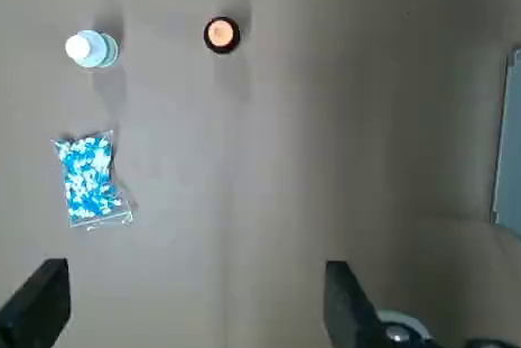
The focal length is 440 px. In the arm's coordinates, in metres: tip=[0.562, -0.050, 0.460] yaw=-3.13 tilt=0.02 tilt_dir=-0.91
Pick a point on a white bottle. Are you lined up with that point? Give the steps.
White bottle: at (90, 47)
Spot straight below the gripper: (226, 126)
Offset right in the picture: about -0.162 m
Offset up in the picture: about 0.105 m
Picture right, in the arm's axes = (cos(yaw), sin(yaw)) = (cos(-3.13), sin(-3.13)) = (-1.000, -0.012)
Picture up, in the arm's axes = (-sin(yaw), cos(yaw)) = (0.012, -1.000)
Move = offset right * picture right + offset up * picture up = -0.162 * (-1.000, -0.012) + 0.105 * (0.012, -1.000) = (0.163, -0.103) m
Target = tip + move = (0.562, -0.050) + (0.163, -0.103) = (0.725, -0.153) m
Distance to move = sqrt(0.163^2 + (-0.103)^2) = 0.193 m
Lined up (within 0.02 m)? 0.193 >= 0.02, so no
